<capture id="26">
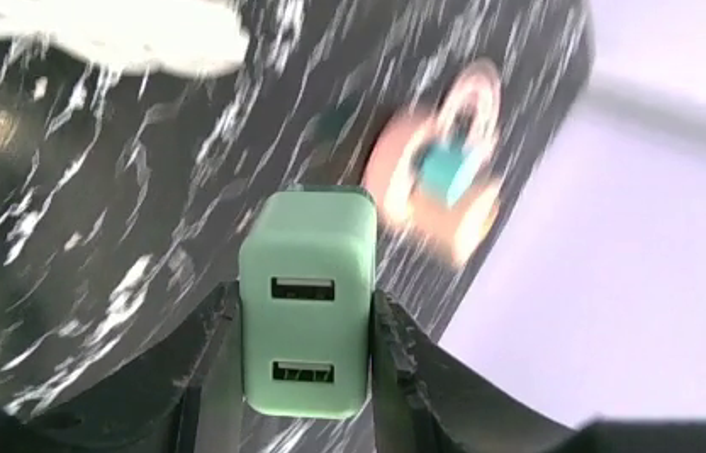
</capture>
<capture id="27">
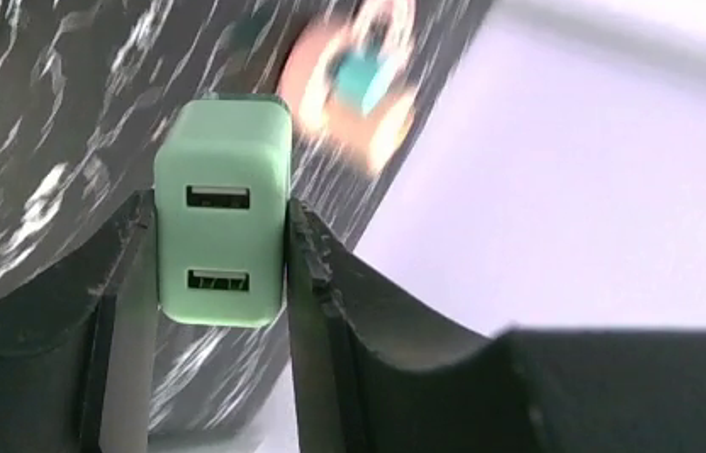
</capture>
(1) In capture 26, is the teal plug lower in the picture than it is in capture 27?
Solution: Yes
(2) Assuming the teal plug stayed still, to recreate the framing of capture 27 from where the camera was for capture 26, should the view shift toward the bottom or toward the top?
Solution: Toward the bottom
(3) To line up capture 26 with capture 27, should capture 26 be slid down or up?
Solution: Up
